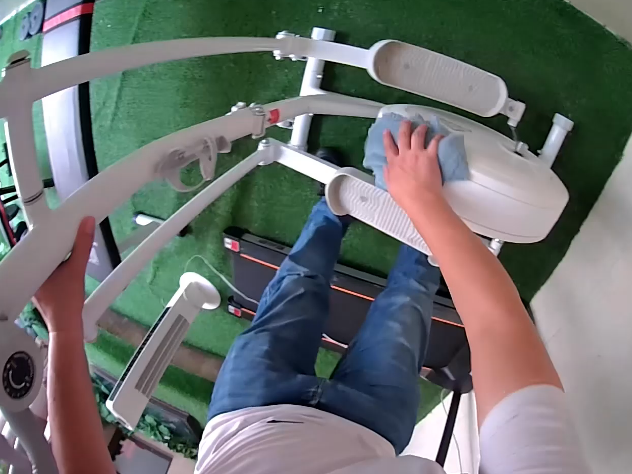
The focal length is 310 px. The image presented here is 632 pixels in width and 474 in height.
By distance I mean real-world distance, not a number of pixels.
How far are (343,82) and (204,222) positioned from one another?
2.768 feet

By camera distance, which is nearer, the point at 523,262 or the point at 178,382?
the point at 523,262

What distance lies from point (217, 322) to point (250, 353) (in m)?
1.314

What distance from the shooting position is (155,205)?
1.379m

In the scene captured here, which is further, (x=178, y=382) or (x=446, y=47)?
(x=178, y=382)

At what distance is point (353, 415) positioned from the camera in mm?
500

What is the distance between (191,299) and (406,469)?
4.790ft

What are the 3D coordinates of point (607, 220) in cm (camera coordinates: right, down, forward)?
(101.7, -7.8, 75.0)

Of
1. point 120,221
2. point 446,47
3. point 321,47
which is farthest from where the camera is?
point 120,221

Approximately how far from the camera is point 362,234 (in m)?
1.203

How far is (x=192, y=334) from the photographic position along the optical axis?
1969mm

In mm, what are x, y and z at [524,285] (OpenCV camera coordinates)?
(907, 207, 1146)

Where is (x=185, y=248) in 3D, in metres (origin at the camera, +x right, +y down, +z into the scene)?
(-0.656, 0.050, 1.467)

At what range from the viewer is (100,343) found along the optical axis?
1.766 m

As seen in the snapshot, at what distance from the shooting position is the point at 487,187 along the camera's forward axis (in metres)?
0.463

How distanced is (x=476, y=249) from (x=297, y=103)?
0.605 m

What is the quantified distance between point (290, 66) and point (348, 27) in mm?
220

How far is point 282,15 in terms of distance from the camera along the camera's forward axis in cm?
81.5

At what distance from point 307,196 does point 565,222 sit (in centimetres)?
100.8

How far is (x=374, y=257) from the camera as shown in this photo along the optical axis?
1220mm

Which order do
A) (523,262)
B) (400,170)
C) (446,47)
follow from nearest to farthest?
(400,170) < (446,47) < (523,262)

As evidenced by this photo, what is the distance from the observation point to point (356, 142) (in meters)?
0.991

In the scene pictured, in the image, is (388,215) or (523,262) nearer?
(388,215)
